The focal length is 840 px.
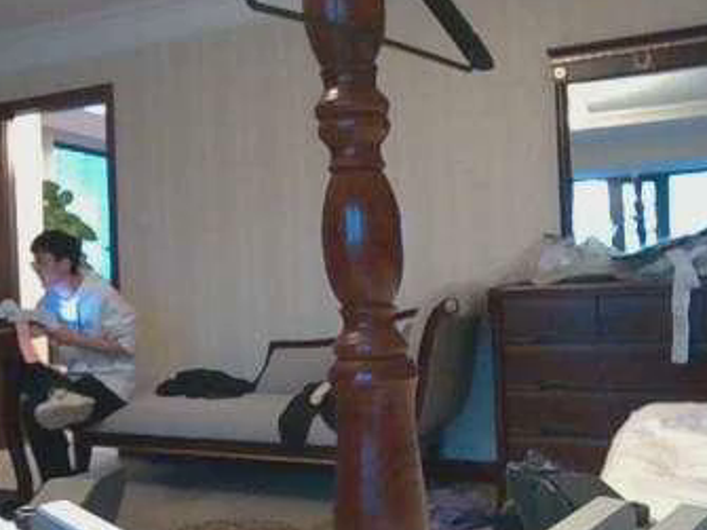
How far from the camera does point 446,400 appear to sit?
11.422ft

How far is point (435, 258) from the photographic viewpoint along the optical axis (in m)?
3.937

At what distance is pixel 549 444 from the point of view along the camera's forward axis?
3277mm

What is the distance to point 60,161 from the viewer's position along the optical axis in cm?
496.6

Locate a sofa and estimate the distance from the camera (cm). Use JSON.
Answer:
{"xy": [271, 408], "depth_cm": 350.1}

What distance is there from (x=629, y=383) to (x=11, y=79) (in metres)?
3.868

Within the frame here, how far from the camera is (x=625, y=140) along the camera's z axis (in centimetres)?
362.7

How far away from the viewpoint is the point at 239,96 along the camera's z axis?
432.1 centimetres

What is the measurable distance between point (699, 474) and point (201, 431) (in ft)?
8.507

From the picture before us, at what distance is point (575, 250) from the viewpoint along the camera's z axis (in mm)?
3340

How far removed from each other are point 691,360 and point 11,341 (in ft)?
8.656

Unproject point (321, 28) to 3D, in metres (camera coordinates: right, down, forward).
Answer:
(-0.032, -0.226, 0.804)

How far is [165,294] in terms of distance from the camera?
4.466 meters

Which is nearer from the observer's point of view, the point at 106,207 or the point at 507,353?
the point at 507,353

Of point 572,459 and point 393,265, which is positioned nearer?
point 393,265

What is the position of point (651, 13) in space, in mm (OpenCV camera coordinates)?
(1234, -1048, 3630)

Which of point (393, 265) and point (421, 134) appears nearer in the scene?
point (393, 265)

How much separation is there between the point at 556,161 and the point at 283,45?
1482 millimetres
